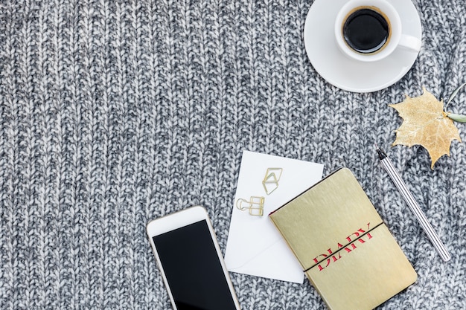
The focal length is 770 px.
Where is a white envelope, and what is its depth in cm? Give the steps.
Pixel: (260, 231)
Endpoints: (254, 274), (277, 157)
Size in pixels = √((277 − 254)² + (274 − 157)²) = 119 px
Real size ≈ 13.2 cm
Distance = focal length × real size ÷ size in pixels = 770 × 13.2 ÷ 119 = 85.4 cm
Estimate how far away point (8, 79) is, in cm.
86.5
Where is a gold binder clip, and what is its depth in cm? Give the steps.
Pixel: (251, 205)
Endpoints: (236, 203), (263, 207)
Size in pixels = √((263 − 236)² + (207 − 203)²) = 27 px
Real size ≈ 3.0 cm
Distance = focal length × real size ÷ size in pixels = 770 × 3.0 ÷ 27 = 85.6 cm
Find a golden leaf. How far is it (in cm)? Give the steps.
Pixel: (426, 125)
Endpoints: (405, 99), (449, 155)
Size in pixels = √((449 − 405)² + (155 − 99)²) = 71 px
Real size ≈ 7.9 cm
Distance = focal length × real size ÷ size in pixels = 770 × 7.9 ÷ 71 = 85.7 cm
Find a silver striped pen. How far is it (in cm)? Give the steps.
Pixel: (413, 205)
Endpoints: (376, 146), (447, 260)
Size in pixels = √((447 − 376)² + (260 − 146)²) = 134 px
Real size ≈ 14.7 cm
Distance = focal length × real size ÷ size in pixels = 770 × 14.7 ÷ 134 = 84.5 cm
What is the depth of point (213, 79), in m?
0.863
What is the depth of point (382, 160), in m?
0.846
